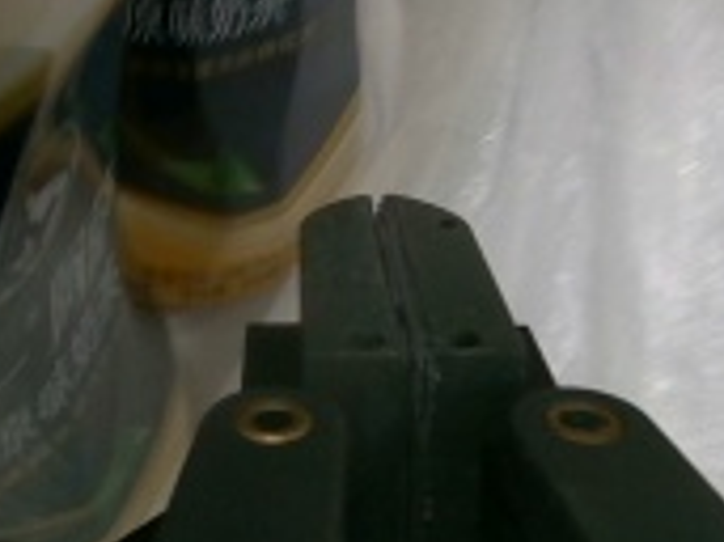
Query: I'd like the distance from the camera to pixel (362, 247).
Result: 9.7 centimetres.
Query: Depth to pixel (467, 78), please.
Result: 19.6 centimetres.
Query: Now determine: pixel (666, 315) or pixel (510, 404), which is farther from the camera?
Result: Pixel (666, 315).
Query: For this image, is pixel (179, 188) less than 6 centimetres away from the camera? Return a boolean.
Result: False
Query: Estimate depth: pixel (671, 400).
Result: 16.9 centimetres.
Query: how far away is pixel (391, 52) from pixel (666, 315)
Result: 7.7 centimetres.
